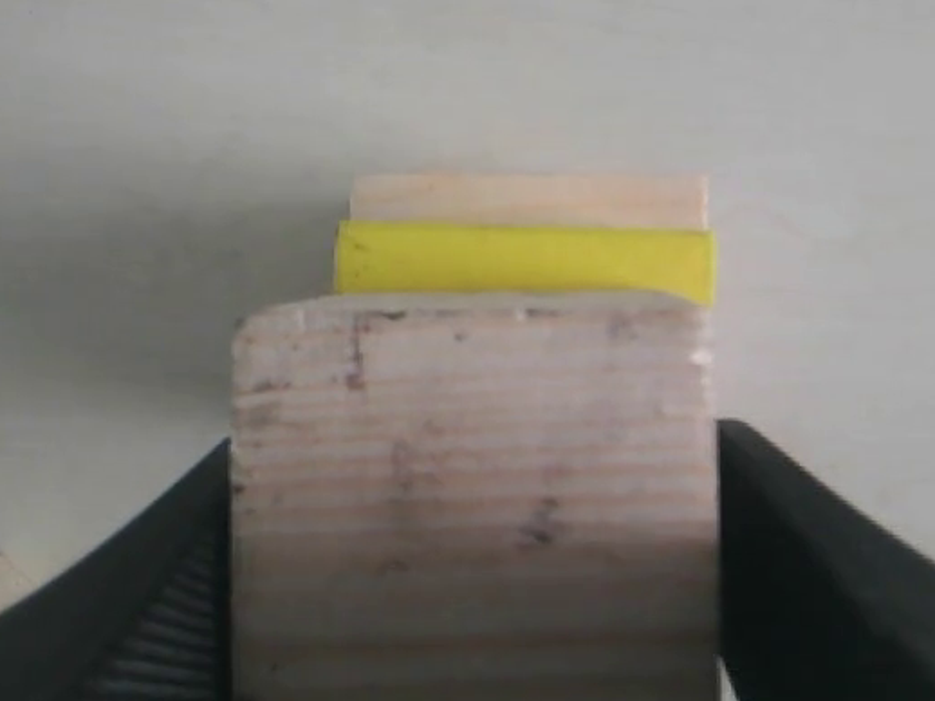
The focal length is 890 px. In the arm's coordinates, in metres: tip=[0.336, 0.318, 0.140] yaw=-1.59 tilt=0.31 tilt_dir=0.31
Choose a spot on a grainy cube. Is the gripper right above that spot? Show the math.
Grainy cube: at (473, 497)
Going straight down, the gripper lands at: (490, 493)
Gap right in the image ≈ 0.000 m
Gap up in the image ≈ 0.009 m
Image right, in the arm's axes = (cos(yaw), sin(yaw)) = (cos(-1.59), sin(-1.59)) = (-0.019, -1.000)
Image up, in the arm's axes = (-sin(yaw), cos(yaw)) = (1.000, -0.019)
Move = gap right * image right + gap up * image up = 0.000 * (-0.019, -1.000) + 0.009 * (1.000, -0.019) = (0.009, 0.000) m
Goal = tip + move = (0.336, 0.318) + (0.009, 0.000) = (0.345, 0.318) m
Length of the move = sqrt(0.009^2 + 0.000^2) = 0.009 m
Lined up (within 0.02 m)? 0.009 < 0.02, so yes
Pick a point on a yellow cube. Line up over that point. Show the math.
Yellow cube: at (522, 257)
Going straight down, the gripper lands at: (490, 493)
Gap right in the image ≈ 0.003 m
Gap up in the image ≈ 0.030 m
Image right, in the arm's axes = (cos(yaw), sin(yaw)) = (cos(-1.59), sin(-1.59)) = (-0.019, -1.000)
Image up, in the arm's axes = (-sin(yaw), cos(yaw)) = (1.000, -0.019)
Move = gap right * image right + gap up * image up = 0.003 * (-0.019, -1.000) + 0.030 * (1.000, -0.019) = (0.030, -0.004) m
Goal = tip + move = (0.336, 0.318) + (0.030, -0.004) = (0.366, 0.314) m
Length of the move = sqrt(0.030^2 + (-0.004)^2) = 0.030 m
Lined up before moving (within 0.02 m)? 0.030 >= 0.02, so no
